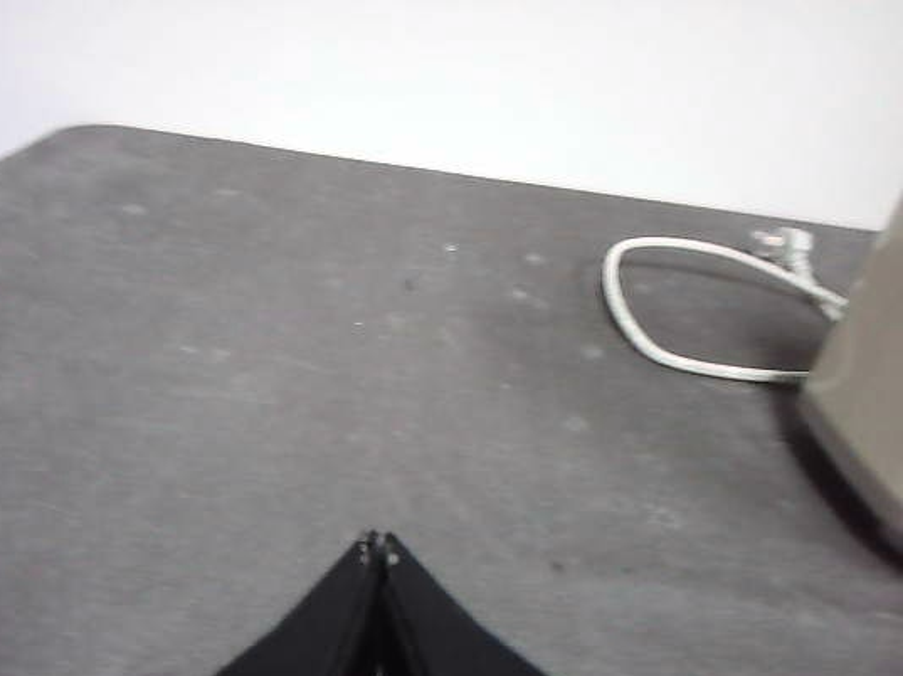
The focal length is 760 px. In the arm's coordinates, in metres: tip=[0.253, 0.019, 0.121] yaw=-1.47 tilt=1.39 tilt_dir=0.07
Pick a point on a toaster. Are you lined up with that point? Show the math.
Toaster: pixel (861, 406)
Spot straight below the gripper: below the image
Offset right in the image ≈ 0.229 m
Offset up in the image ≈ 0.197 m
Image right, in the arm's axes = (cos(yaw), sin(yaw)) = (cos(-1.47), sin(-1.47)) = (0.101, -0.995)
Image up, in the arm's axes = (-sin(yaw), cos(yaw)) = (0.995, 0.101)
Move = offset right × image right + offset up × image up = 0.229 × (0.101, -0.995) + 0.197 × (0.995, 0.101) = (0.219, -0.208) m
New position = tip + move = (0.253, 0.019) + (0.219, -0.208) = (0.472, -0.189) m
Distance to move = √(0.219² + (-0.208)²) = 0.302 m
Lined up (within 0.02 m)? 0.302 ≥ 0.02, so no
